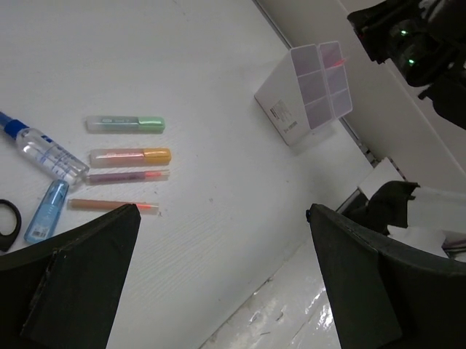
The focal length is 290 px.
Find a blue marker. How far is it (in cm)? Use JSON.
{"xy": [42, 225], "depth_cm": 33.3}
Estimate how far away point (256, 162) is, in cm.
55.7
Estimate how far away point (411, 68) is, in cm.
39.8
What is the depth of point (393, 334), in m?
0.07
